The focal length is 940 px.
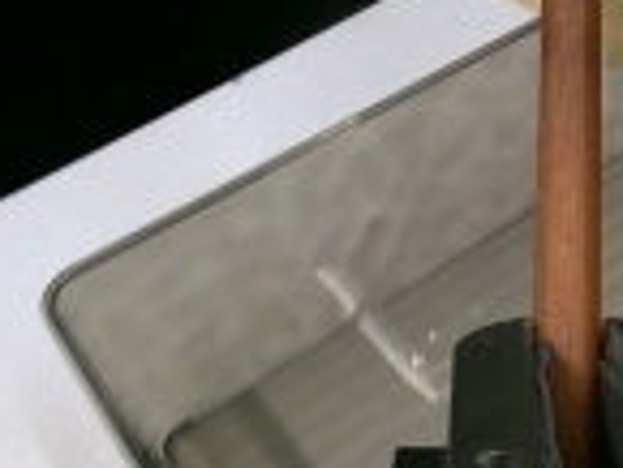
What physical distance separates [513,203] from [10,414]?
0.608 ft

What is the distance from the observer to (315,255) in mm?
296

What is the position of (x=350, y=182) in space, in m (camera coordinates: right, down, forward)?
(0.013, -0.015, 0.287)

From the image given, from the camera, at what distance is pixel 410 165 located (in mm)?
295

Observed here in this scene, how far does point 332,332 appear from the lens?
316 millimetres

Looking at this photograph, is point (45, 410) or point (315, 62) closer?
point (45, 410)

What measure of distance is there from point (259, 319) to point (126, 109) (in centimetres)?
25.1

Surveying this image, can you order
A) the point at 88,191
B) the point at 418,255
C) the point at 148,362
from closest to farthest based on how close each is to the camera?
the point at 148,362 < the point at 418,255 < the point at 88,191

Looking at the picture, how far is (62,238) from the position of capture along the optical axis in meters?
0.386

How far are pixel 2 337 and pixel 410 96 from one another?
17.6 cm

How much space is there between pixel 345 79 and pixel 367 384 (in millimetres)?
165

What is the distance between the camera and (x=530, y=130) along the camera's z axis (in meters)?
0.315

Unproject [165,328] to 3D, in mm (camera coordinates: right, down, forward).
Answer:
(-41, 28, 281)

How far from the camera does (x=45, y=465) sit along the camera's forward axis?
1.020ft

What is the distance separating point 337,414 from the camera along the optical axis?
0.294 m

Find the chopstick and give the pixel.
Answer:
(564, 135)

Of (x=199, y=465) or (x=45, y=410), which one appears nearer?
(x=199, y=465)

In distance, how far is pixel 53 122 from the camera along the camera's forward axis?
1.627ft
